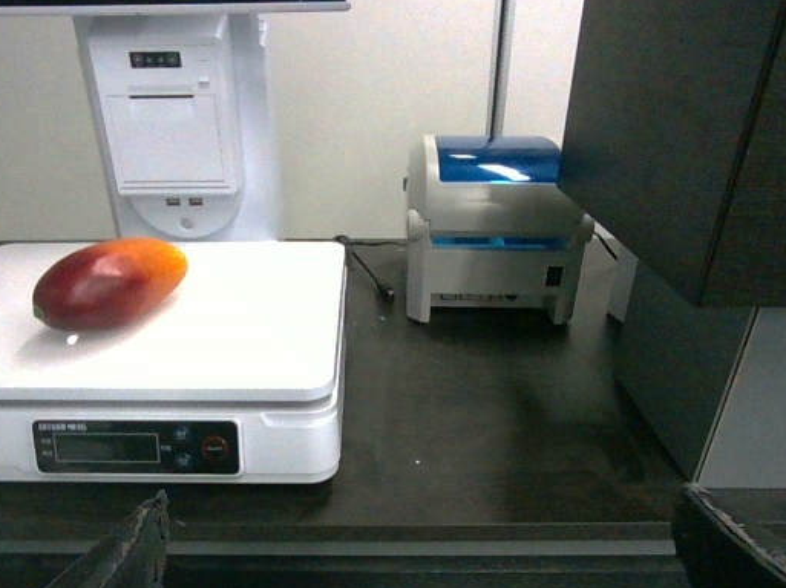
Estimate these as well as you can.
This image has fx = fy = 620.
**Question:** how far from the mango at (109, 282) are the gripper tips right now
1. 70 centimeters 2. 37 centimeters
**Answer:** 2. 37 centimeters

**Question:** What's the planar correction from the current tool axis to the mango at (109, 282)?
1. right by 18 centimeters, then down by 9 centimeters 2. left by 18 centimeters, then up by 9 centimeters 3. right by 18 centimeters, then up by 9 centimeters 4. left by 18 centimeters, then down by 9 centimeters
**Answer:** 4. left by 18 centimeters, then down by 9 centimeters

